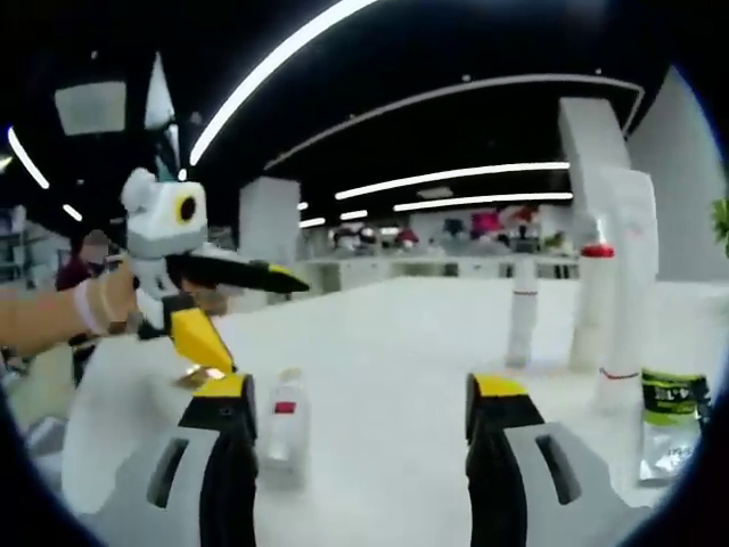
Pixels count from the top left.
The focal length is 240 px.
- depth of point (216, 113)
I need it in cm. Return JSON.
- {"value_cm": 198.2}
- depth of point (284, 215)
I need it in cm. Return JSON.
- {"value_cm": 469.4}
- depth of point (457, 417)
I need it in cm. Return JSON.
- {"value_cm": 15.9}
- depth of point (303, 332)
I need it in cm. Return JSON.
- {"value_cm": 40.6}
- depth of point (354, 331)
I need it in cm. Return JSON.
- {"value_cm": 40.7}
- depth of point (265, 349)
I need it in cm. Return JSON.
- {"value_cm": 32.7}
